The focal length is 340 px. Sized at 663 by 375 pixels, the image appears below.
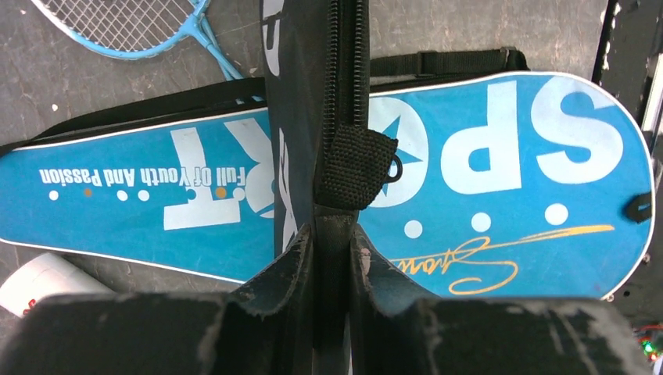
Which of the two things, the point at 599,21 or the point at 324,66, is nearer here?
the point at 324,66

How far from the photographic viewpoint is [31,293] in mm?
340

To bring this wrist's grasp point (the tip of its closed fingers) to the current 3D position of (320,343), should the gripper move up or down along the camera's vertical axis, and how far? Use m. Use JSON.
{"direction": "down", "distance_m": 0.035}

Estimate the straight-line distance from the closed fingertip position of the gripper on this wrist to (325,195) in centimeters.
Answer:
3.2

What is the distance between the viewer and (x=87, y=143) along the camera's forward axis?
345mm

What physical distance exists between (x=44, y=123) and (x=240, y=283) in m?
0.28

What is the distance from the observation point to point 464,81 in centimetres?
30.7

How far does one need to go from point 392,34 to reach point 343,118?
0.24 m

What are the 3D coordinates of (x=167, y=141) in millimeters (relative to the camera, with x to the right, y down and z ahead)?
(-170, -48, 338)

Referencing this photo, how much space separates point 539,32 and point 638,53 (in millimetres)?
94

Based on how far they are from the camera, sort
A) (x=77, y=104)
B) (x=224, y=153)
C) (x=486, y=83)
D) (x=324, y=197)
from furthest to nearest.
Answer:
(x=77, y=104) > (x=224, y=153) > (x=486, y=83) > (x=324, y=197)

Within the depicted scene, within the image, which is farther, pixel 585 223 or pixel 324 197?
pixel 585 223

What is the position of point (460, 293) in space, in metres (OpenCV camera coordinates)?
(0.121, 0.103, 0.330)

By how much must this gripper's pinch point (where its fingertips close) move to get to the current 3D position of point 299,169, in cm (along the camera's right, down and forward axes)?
(-1.6, -2.8, 1.4)

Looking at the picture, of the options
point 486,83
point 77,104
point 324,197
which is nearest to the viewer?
point 324,197

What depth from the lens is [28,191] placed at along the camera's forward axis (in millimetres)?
360

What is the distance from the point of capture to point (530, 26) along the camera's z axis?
1.040ft

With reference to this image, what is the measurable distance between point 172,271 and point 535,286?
39.1cm

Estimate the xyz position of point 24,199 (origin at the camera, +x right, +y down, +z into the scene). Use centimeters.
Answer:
(-33.8, 1.2, 36.2)

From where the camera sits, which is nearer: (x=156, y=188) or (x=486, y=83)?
(x=486, y=83)

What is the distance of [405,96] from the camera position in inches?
12.27

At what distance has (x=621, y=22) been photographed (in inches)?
12.23

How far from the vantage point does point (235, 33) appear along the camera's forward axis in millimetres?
338

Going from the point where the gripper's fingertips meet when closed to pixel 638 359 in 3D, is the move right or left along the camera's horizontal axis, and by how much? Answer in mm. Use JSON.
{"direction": "right", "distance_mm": 30}

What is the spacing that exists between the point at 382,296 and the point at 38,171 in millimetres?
434

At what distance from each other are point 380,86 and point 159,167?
0.778 ft

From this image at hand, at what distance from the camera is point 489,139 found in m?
0.32
